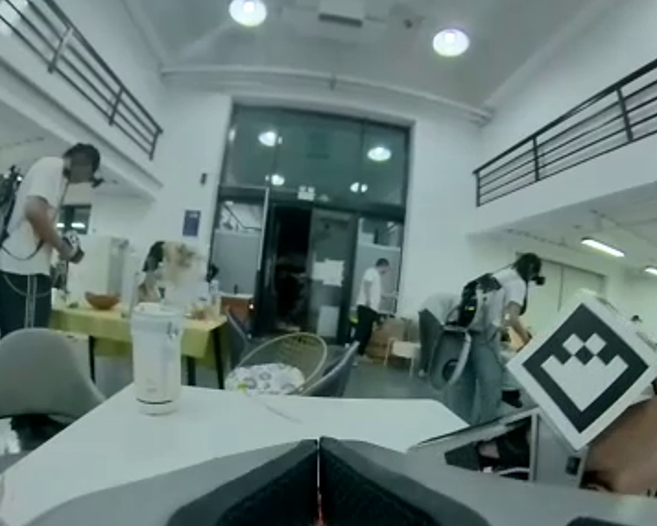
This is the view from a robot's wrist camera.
the point at [401, 382] camera distance (m) = 3.45
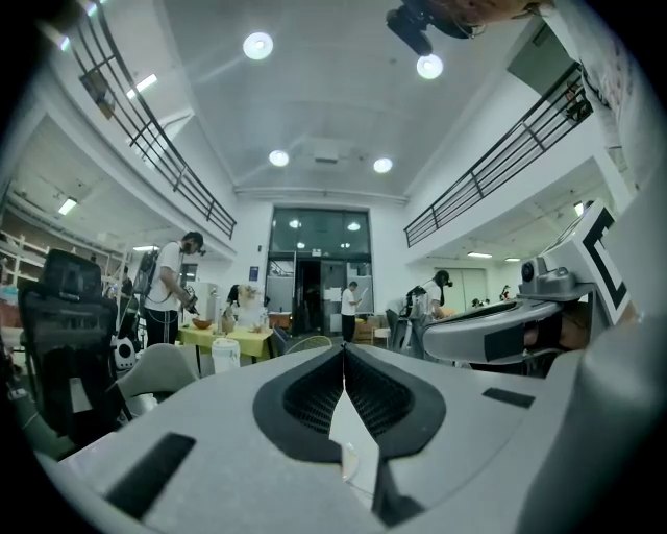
the point at [386, 280] camera distance (m) = 5.27
